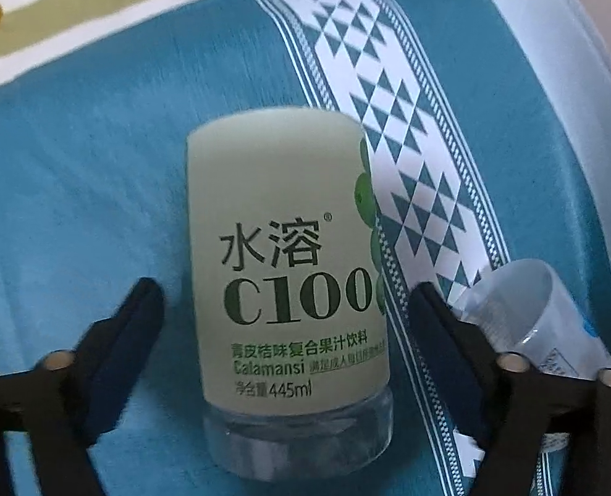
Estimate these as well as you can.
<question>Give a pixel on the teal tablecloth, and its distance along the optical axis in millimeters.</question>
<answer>[42, 201], 140 mm</answer>
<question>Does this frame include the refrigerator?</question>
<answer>no</answer>
